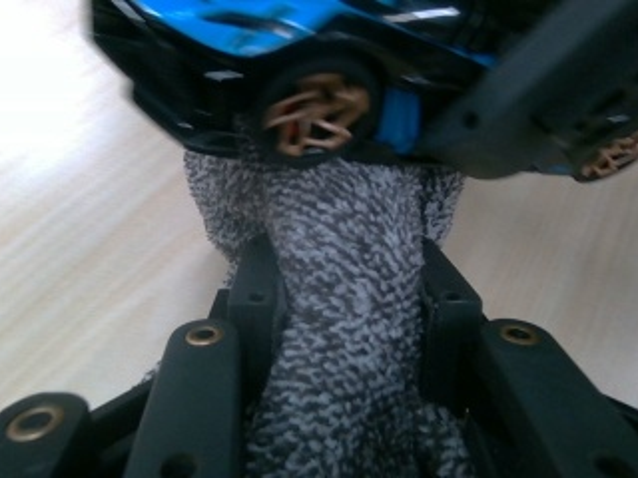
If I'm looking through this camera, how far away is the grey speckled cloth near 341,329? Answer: 6.8 cm
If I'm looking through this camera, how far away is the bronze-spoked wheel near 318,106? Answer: 7.2 cm
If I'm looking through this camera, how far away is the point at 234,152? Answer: 8.0 cm
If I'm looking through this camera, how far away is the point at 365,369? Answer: 6.5 cm
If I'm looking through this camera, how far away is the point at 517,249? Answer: 17.4 cm
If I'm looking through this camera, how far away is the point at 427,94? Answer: 7.8 cm
